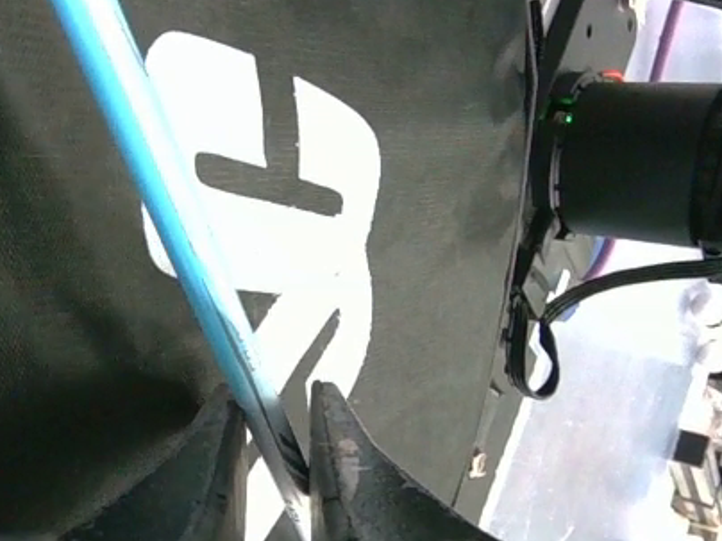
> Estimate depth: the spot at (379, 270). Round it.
~0.19 m
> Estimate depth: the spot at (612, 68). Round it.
~0.37 m
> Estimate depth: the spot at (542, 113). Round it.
~0.31 m
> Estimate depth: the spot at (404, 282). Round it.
~0.20 m
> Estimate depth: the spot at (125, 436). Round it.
~0.13 m
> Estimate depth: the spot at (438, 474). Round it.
~0.26 m
